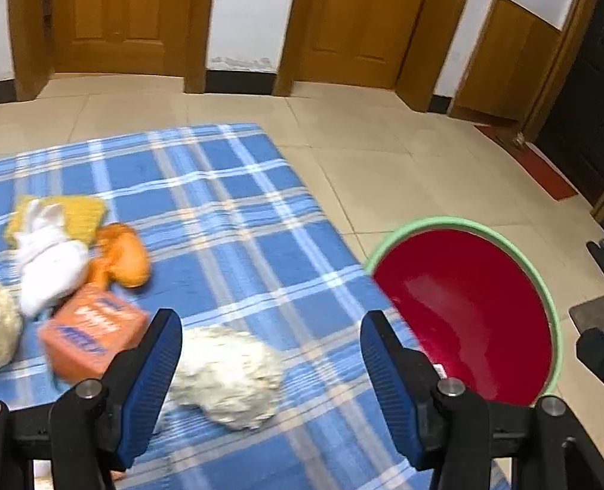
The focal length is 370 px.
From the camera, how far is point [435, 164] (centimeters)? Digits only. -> 164
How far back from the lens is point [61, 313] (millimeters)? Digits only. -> 166
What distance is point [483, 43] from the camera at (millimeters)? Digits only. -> 1765
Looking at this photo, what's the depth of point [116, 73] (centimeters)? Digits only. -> 164
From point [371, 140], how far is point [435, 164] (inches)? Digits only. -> 13
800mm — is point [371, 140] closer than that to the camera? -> no
